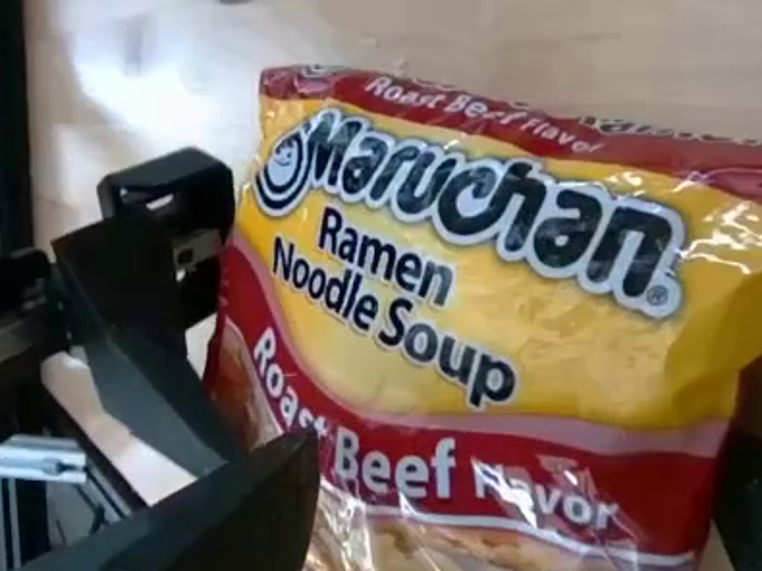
How would the gripper need to translate, in its own coordinates, for its tips to touch the packet at (487, 367)?
Answer:
Left 8 millimetres, up 19 millimetres and back 9 millimetres.
